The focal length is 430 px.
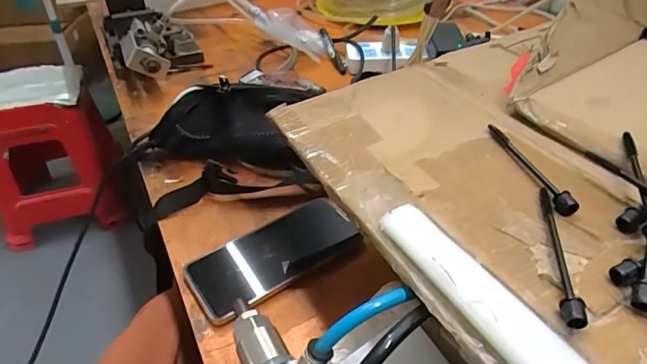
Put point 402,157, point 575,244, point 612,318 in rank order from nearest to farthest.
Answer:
point 612,318
point 575,244
point 402,157

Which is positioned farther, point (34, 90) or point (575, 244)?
point (34, 90)

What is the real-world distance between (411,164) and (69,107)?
1347 mm

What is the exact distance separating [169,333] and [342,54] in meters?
0.57

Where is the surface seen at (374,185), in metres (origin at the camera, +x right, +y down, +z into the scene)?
(0.035, 0.002, 0.295)

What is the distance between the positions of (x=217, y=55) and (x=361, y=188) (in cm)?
61.6

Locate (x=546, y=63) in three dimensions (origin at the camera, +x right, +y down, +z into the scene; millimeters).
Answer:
(186, -99, 362)

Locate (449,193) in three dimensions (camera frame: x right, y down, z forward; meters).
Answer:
(0.083, 0.008, 0.285)

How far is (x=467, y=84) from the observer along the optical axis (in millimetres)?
397

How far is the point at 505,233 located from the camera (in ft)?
0.83

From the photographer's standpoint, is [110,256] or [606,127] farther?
[110,256]

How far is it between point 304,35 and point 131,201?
1.01 meters

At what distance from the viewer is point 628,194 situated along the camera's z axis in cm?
27.5

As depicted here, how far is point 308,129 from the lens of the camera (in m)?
0.36

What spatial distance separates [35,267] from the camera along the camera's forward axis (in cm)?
173.5

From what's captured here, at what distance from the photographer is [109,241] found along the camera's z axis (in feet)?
5.02

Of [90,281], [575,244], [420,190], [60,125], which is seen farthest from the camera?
[90,281]

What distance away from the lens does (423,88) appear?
0.40 metres

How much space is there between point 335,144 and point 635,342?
0.22 metres

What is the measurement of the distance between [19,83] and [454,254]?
156.8cm

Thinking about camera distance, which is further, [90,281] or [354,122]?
[90,281]

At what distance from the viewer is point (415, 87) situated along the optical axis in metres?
0.40

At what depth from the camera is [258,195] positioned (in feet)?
1.64
